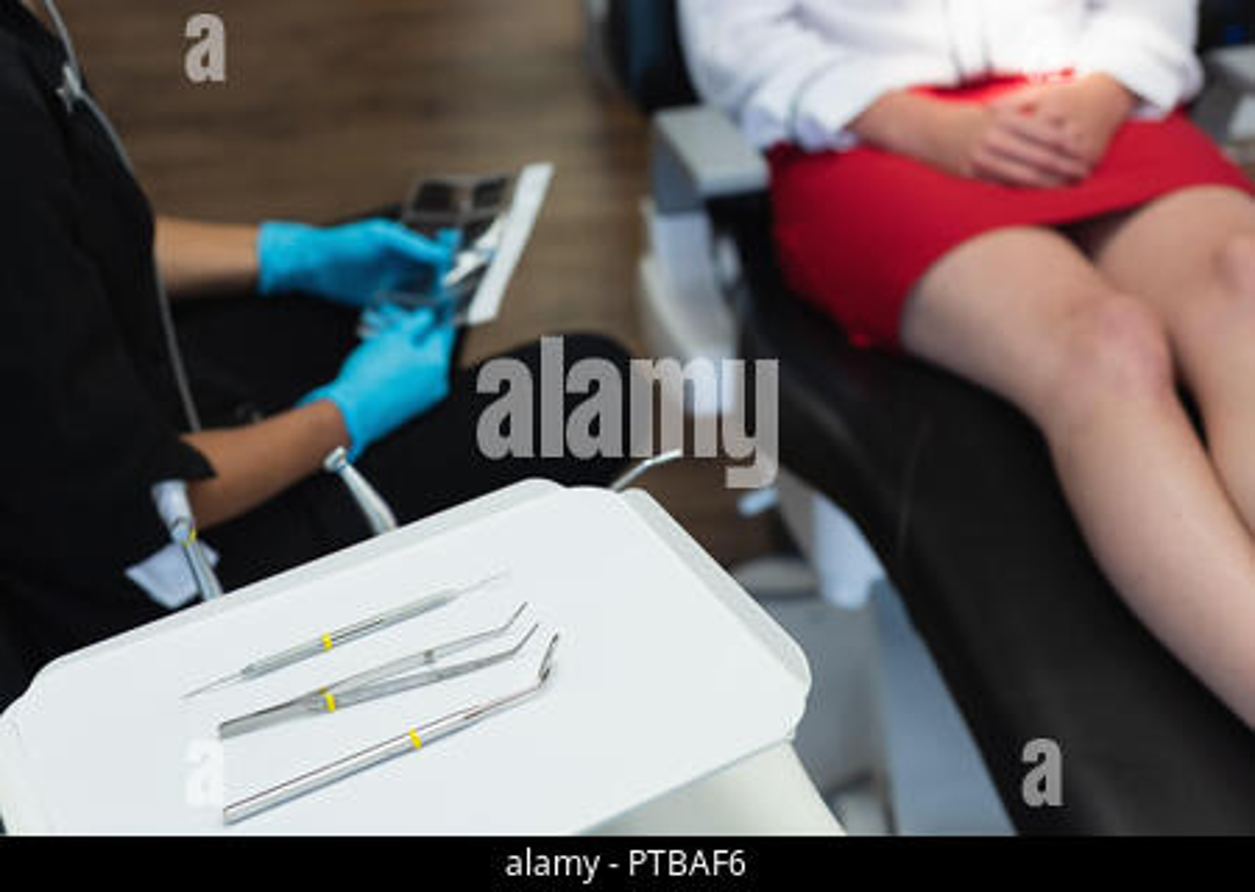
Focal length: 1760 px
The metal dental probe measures 0.3 inches across.
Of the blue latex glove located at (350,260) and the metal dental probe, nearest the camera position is the metal dental probe.
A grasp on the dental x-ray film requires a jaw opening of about 3.9 inches.
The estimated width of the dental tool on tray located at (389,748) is 0.3 inches.
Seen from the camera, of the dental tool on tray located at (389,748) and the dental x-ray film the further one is the dental x-ray film.
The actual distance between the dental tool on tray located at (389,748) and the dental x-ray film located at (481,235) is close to 25.1 inches.
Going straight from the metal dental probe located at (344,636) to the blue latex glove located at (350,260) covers 26.1 inches.
